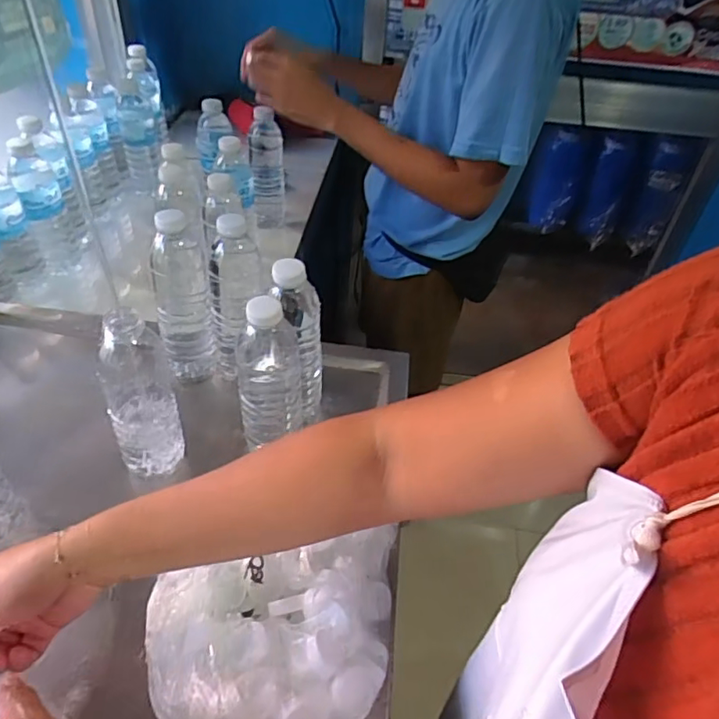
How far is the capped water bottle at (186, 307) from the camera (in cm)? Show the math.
Opposite edges: (171, 209), (193, 383)
Real span ≈ 20.0 cm
Apparent span = √((193 − 171)² + (383 − 209)²) = 175 px
Focal length ≈ 560 px
Depth = focal length × real span / apparent span = 560 × 20.0 / 175 = 64.0 cm
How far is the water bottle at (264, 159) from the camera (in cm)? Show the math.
Opposite edges: (264, 105), (269, 228)
Real span ≈ 21.4 cm
Apparent span = √((269 − 264)² + (228 − 105)²) = 123 px
Depth = focal length × real span / apparent span = 560 × 21.4 / 123 = 97.4 cm
